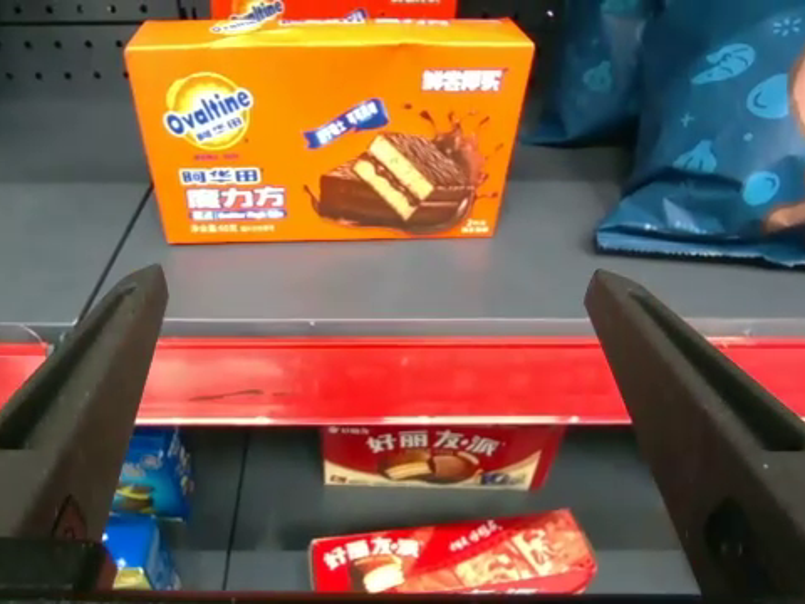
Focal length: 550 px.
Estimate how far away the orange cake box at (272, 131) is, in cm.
30.0
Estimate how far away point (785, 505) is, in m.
0.069
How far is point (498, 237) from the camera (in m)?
0.344
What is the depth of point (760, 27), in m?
0.286
